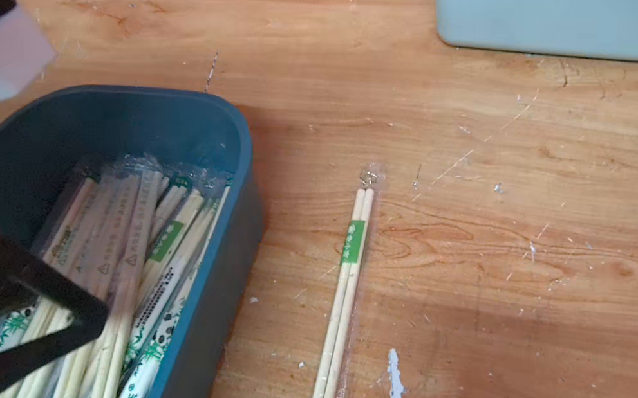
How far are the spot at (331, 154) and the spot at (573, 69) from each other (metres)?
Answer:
Close to 0.183 m.
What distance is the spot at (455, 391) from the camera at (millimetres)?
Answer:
The depth is 203 mm.
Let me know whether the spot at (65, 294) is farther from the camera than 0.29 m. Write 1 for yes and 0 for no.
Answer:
0
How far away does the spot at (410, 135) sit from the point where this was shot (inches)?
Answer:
About 11.7 in.
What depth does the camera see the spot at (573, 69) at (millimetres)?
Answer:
About 301 mm.
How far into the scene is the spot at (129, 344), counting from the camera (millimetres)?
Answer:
It's about 248 mm away.
